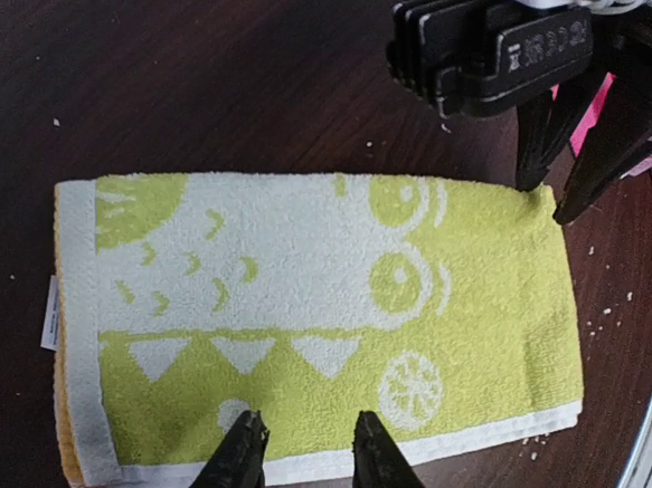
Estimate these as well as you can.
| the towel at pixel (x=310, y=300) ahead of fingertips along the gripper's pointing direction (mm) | 59 |
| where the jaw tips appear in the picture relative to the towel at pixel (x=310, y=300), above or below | below |
